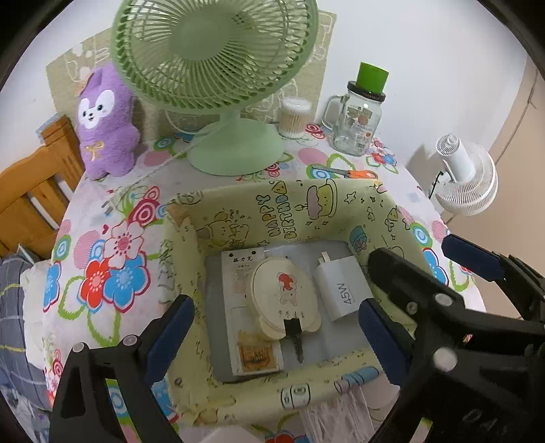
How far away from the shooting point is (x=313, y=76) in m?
0.349

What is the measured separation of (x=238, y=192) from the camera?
0.161 metres

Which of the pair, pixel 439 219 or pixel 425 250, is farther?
pixel 439 219

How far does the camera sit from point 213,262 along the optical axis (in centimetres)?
21.5

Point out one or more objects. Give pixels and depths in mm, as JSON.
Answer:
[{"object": "round cream case", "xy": [283, 295], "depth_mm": 182}]

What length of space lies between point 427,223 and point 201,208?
0.364 metres

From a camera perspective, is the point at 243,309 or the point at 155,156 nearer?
the point at 243,309

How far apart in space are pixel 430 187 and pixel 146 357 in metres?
0.808

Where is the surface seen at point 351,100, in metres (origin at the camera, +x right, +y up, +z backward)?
(0.135, 0.246, -0.295)

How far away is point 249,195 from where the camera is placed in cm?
16.5

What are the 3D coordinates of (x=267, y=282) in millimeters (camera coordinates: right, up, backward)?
(-7, -39, -181)

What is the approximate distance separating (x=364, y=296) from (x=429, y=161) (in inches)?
33.21

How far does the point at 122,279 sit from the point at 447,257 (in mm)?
336

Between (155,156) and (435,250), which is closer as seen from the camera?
(435,250)

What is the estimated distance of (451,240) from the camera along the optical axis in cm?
11.8

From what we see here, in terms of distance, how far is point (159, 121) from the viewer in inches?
13.53

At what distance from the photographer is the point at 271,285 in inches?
7.12

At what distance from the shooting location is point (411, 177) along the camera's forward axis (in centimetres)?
37.5
